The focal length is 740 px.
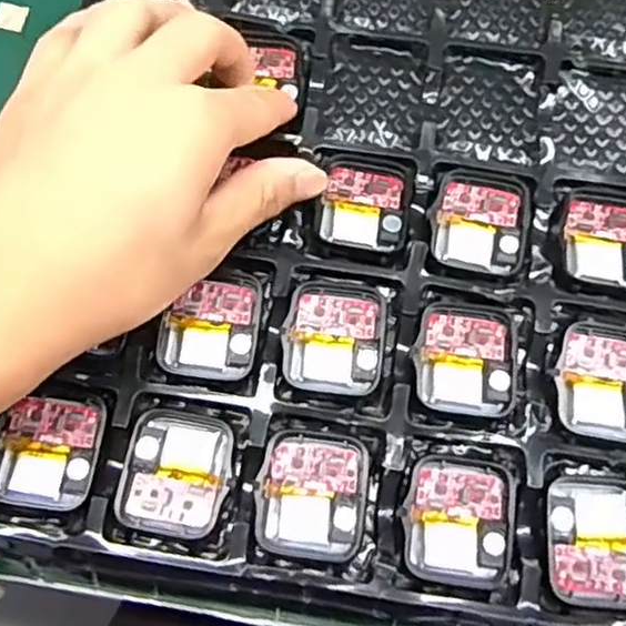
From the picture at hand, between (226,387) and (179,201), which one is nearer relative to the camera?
(179,201)

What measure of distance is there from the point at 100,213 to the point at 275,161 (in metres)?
0.08

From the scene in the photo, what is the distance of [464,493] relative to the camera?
0.863 feet

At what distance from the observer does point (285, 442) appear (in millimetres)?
265

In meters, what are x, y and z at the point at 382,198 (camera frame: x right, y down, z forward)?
(0.028, -0.047, 0.300)

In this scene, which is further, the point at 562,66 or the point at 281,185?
the point at 562,66

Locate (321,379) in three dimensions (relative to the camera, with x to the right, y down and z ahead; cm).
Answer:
(0.3, 2.4, 27.6)

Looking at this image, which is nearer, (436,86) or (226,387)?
(226,387)

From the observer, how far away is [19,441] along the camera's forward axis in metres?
0.26

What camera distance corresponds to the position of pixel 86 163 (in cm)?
22.4

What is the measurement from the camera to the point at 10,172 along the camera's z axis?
0.737 ft

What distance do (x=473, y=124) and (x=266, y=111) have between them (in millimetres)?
96

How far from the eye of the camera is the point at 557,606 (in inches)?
10.03

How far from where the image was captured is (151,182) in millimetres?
226

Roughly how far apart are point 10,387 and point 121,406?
2.04 inches

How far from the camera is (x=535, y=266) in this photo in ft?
0.95

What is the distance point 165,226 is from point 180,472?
90 millimetres

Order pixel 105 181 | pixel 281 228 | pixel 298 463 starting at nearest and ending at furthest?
pixel 105 181 → pixel 298 463 → pixel 281 228

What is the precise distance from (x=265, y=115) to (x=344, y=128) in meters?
0.05

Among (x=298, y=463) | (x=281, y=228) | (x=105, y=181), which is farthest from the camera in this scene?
(x=281, y=228)

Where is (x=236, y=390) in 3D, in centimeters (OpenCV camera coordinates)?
(-2.9, 2.9, 27.9)

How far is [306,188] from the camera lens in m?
0.28

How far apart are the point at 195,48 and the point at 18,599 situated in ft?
2.92
